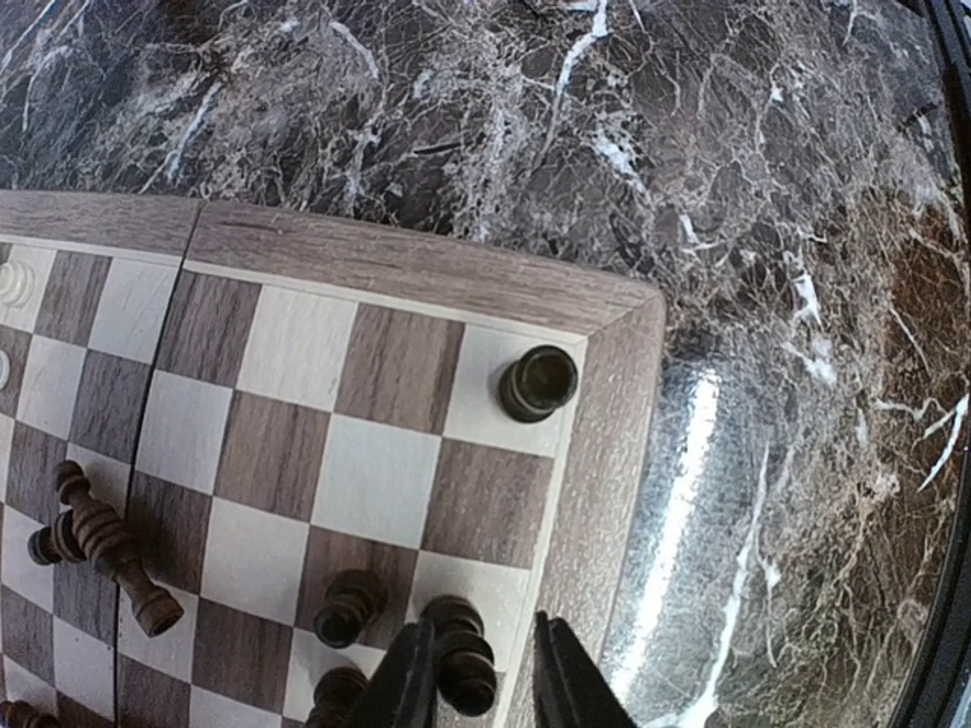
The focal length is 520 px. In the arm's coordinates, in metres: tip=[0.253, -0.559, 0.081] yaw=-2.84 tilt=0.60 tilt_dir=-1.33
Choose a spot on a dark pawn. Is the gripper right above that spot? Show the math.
Dark pawn: pixel (355, 599)
Spot straight below the gripper: (484, 635)
Gap right in the picture ≈ -0.029 m
Gap up in the picture ≈ 0.004 m
Picture right, in the arm's axes = (cos(yaw), sin(yaw)) = (cos(-2.84), sin(-2.84)) = (-0.955, -0.297)
Picture up, in the arm's axes = (-sin(yaw), cos(yaw)) = (0.297, -0.955)
Move = gap right * picture right + gap up * picture up = -0.029 * (-0.955, -0.297) + 0.004 * (0.297, -0.955) = (0.029, 0.005) m
Target = tip + move = (0.253, -0.559) + (0.029, 0.005) = (0.282, -0.554) m
Distance to move = sqrt(0.029^2 + 0.005^2) = 0.029 m
Lined up (within 0.02 m)? 0.029 >= 0.02, so no
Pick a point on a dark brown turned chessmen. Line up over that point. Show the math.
Dark brown turned chessmen: pixel (106, 542)
Spot straight below the gripper: (484, 635)
Gap right in the picture ≈ -0.101 m
Gap up in the picture ≈ 0.012 m
Picture right, in the arm's axes = (cos(yaw), sin(yaw)) = (cos(-2.84), sin(-2.84)) = (-0.955, -0.297)
Picture up, in the arm's axes = (-sin(yaw), cos(yaw)) = (0.297, -0.955)
Move = gap right * picture right + gap up * picture up = -0.101 * (-0.955, -0.297) + 0.012 * (0.297, -0.955) = (0.100, 0.019) m
Target = tip + move = (0.253, -0.559) + (0.100, 0.019) = (0.353, -0.540) m
Distance to move = sqrt(0.100^2 + 0.019^2) = 0.102 m
Already lined up (within 0.02 m)? 0.102 >= 0.02, so no
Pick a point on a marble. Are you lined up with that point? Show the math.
Marble: pixel (747, 158)
Spot straight below the gripper: (484, 635)
Gap right in the picture ≈ 0.111 m
Gap up in the picture ≈ 0.149 m
Picture right, in the arm's axes = (cos(yaw), sin(yaw)) = (cos(-2.84), sin(-2.84)) = (-0.955, -0.297)
Picture up, in the arm's axes = (-sin(yaw), cos(yaw)) = (0.297, -0.955)
Move = gap right * picture right + gap up * picture up = 0.111 * (-0.955, -0.297) + 0.149 * (0.297, -0.955) = (-0.062, -0.175) m
Target = tip + move = (0.253, -0.559) + (-0.062, -0.175) = (0.191, -0.734) m
Distance to move = sqrt((-0.062)^2 + (-0.175)^2) = 0.186 m
Lined up (within 0.02 m)? 0.186 >= 0.02, so no
